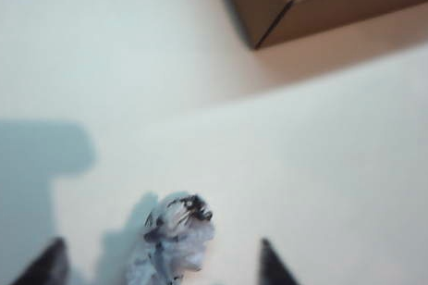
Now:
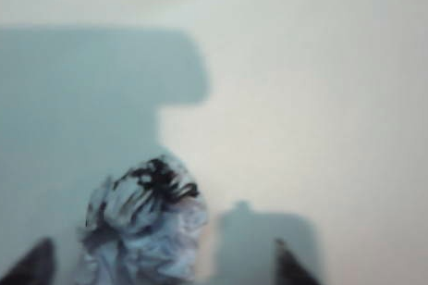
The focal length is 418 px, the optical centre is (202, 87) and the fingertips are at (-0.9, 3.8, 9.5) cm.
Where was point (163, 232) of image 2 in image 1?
[189, 239]
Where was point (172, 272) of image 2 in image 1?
[193, 260]
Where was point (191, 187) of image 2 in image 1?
[210, 214]
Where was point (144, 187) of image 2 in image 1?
[187, 208]
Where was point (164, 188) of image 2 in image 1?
[195, 211]
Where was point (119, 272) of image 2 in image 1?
[156, 261]
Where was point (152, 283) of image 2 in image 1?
[175, 270]
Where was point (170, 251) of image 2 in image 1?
[194, 248]
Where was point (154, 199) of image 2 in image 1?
[188, 217]
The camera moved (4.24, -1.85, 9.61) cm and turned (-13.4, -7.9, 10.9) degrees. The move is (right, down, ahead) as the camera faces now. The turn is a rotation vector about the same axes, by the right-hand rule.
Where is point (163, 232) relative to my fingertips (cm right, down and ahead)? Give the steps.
Match in image 1: (189, 239)
Lens distortion: small
With the camera's turn undone = (189, 239) rotated by (13.4, 7.9, -10.9) degrees = (265, 131)
Parallax in x = 265 - 163 = 102 px
Pixels from centre = 265 - 202 = 63 px
Depth = (focal length * move right - pixels from centre * move ahead) / parallax = (418 * 4.24 - 63 * 9.61) / 102 = (1772.32 - 605.43) / 102 = 1166.89 / 102 = 11.4 cm
Right of the camera = (x - centre x) * depth / focal length = (163 - 202) * 11.4 / 418 = -1.1 cm
Down from the camera = (y - centre y) * depth / focal length = (232 - 87) * 11.4 / 418 = 4.0 cm
From the fingertips = (right, down, depth) - fingertips = (-1.1, 4.0, 11.4) - (-0.9, 3.8, 9.5) = (-0.2, 0.2, 1.9) cm
Would the fingertips close on that exact spot? no
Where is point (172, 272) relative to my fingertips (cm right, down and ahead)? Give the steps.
Match in image 1: (193, 260)
Lens distortion: small
With the camera's turn undone = (193, 260) rotated by (13.4, 7.9, -10.9) degrees = (272, 149)
Parallax in y = 149 - 272 = -123 px
Pixels from centre = 149 - 87 = 62 px
Depth = (focal length * move down - pixels from centre * move ahead) / parallax = (418 * (-1.85) - 62 * 9.61) / (-123) = (-773.3 - 595.82) / (-123) = -1369.12 / (-123) = 11.1 cm
Right of the camera = (x - centre x) * depth / focal length = (172 - 202) * 11.1 / 418 = -0.8 cm
Down from the camera = (y - centre y) * depth / focal length = (272 - 87) * 11.1 / 418 = 4.9 cm
From the fingertips = (right, down, depth) - fingertips = (-0.8, 4.9, 11.1) - (-0.9, 3.8, 9.5) = (0.1, 1.1, 1.6) cm
Would the fingertips close on that exact spot? maybe
